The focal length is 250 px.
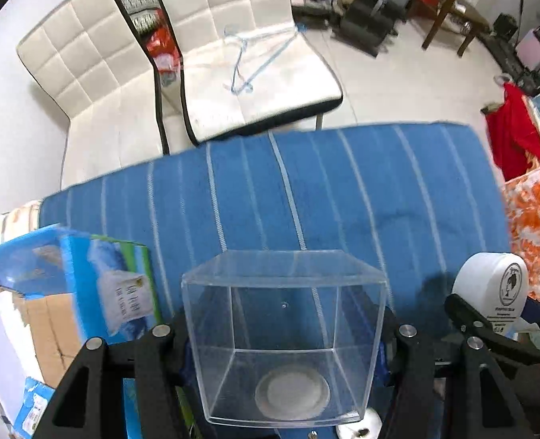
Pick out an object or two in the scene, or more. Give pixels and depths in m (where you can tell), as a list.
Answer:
- clear plastic box [283,329]
- glossy blue-and-green carton [101,285]: 0.126 m
- round white lid [292,392]
- worktop [321,193]: 0.229 m

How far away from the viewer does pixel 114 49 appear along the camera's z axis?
0.530 m

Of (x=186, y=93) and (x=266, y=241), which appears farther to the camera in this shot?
(x=186, y=93)

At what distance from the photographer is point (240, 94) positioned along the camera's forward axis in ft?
1.969

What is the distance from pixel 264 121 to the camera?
0.592 meters

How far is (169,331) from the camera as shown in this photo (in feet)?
0.258

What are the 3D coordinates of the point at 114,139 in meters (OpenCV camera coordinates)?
(-0.486, -0.245, 0.618)

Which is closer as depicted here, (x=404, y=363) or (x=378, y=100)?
(x=404, y=363)

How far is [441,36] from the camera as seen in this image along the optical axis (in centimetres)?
115.9

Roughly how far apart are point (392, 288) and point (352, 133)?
0.164m

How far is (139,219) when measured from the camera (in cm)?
23.5

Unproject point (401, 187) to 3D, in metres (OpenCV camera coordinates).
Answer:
(0.136, -0.033, 0.226)

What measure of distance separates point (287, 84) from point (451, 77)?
1.366 meters

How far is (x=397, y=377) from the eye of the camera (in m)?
0.059

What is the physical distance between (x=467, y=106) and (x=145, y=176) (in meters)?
1.705

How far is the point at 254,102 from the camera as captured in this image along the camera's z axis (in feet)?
1.942

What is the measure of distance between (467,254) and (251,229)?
24.3 centimetres

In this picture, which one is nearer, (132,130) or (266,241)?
(266,241)
